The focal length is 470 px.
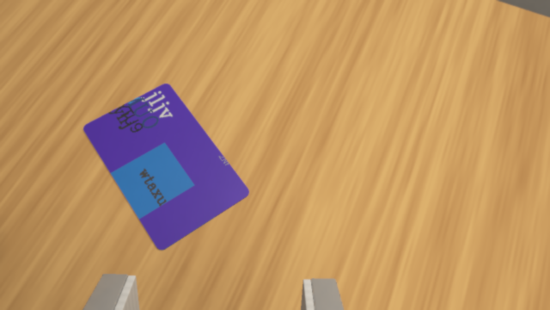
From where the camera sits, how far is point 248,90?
27.5 centimetres

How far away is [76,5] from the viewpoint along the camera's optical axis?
11.80 inches

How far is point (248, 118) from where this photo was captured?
10.47 inches

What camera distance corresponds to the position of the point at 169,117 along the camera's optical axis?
0.263m

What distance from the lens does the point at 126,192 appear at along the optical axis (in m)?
0.241

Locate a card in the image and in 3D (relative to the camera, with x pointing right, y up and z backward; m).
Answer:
[165,164], at (-0.058, -0.005, -0.249)

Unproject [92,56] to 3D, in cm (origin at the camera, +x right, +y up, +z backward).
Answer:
(-10.9, 5.9, -28.1)

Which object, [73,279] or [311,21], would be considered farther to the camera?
[311,21]

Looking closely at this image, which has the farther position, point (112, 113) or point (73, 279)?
point (112, 113)

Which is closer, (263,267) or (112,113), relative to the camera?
(263,267)

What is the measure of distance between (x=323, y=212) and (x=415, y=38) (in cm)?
13.5

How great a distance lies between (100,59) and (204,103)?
0.232ft

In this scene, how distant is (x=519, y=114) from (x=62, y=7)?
0.288 meters

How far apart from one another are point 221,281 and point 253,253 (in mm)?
20

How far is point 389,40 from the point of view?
0.297 meters

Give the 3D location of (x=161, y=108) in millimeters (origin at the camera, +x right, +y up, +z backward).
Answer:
(-64, 26, -265)

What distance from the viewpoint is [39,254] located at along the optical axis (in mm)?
225

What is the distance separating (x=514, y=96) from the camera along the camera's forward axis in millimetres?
281
